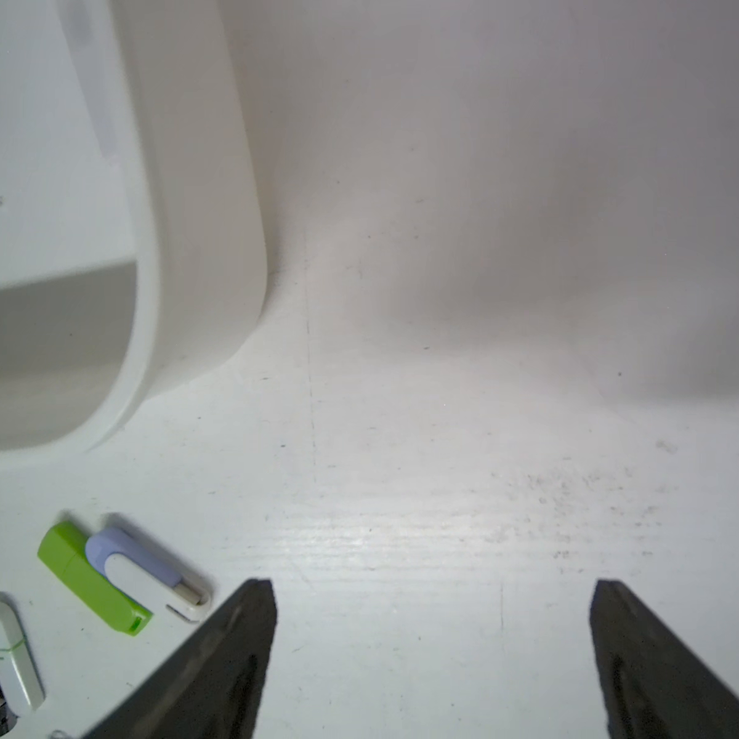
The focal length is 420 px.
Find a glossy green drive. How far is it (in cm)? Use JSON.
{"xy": [61, 550], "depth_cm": 18.5}
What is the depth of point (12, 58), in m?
0.152
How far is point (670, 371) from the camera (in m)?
0.134
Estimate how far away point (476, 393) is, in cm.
14.7
